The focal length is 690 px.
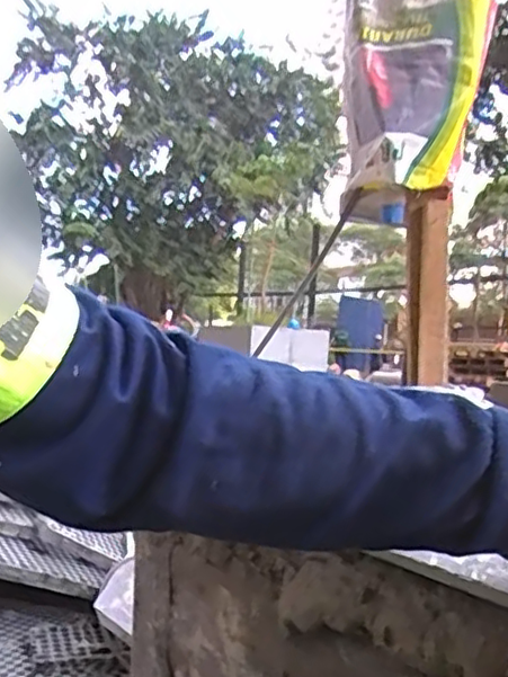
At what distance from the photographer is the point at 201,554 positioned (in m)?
0.647

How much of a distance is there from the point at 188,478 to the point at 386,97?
1.220m

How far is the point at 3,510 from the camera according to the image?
156.0 cm

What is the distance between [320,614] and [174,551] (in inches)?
10.24

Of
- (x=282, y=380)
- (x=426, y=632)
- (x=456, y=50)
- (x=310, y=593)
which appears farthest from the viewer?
(x=456, y=50)

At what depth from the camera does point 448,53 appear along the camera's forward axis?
134.6 centimetres

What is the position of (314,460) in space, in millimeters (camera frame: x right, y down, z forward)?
(27, 54, 303)

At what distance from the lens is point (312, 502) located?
0.300 m

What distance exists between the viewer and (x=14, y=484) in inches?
11.95

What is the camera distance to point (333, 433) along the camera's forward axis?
0.308m

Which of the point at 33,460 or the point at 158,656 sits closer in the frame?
the point at 33,460

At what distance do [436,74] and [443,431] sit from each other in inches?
47.38

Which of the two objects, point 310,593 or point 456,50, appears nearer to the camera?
point 310,593

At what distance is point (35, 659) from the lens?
133.7cm

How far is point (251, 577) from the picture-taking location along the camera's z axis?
59.2 centimetres

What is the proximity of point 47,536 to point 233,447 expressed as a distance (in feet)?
4.512

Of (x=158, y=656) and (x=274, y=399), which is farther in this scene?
(x=158, y=656)

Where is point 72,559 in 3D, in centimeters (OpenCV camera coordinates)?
(-41.6, 50.6, 154.1)

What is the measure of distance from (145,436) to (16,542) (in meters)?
1.359

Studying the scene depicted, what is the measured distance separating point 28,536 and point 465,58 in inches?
52.79

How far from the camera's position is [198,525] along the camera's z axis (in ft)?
1.012

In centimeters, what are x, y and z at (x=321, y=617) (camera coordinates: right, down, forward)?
(4.9, 20.2, 48.2)

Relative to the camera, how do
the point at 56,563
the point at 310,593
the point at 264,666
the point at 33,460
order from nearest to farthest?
the point at 33,460 < the point at 310,593 < the point at 264,666 < the point at 56,563
